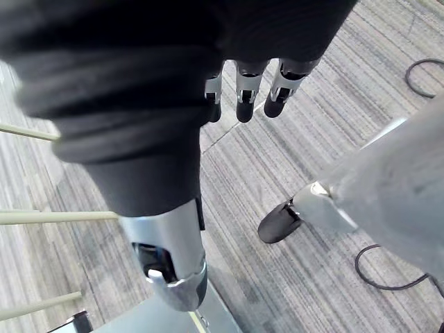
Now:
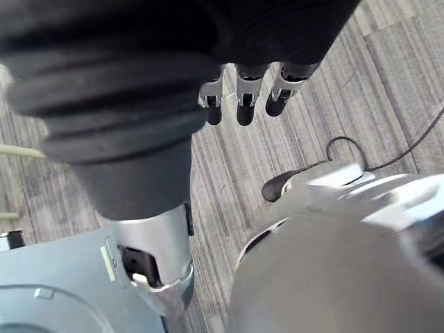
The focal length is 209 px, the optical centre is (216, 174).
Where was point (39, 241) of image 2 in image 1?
[106, 318]
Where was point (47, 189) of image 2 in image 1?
[106, 255]
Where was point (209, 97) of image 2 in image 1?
on the gripper
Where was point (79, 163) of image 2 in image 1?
on the gripper
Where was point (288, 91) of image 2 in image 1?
on the gripper
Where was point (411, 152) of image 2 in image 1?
out of view
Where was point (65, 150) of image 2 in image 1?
on the gripper
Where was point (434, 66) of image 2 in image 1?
out of view
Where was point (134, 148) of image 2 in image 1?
on the gripper
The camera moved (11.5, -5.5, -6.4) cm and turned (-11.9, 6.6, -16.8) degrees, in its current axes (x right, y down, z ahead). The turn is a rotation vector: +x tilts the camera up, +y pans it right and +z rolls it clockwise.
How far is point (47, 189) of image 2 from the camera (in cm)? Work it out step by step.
Same point in image 1: (106, 255)
Lens distortion: small
Without the rotation = (106, 255) rotated by (11.9, -6.6, 16.8) degrees = (65, 174)
Parallax in x = 65 - 47 = 18 px
Pixels from centre = 65 - 216 = -151 px
Depth = (focal length * move right - pixels from centre * move ahead) / parallax = (209 * 11.5 - (-151) * (-6.4)) / 18 = (2403.5 - 966.4) / 18 = 1437.1 / 18 = 79.8 cm
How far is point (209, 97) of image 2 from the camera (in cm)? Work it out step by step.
Same point in image 1: it moves with the camera, so can't triangulate
Depth by eye ≈ 14.1 cm
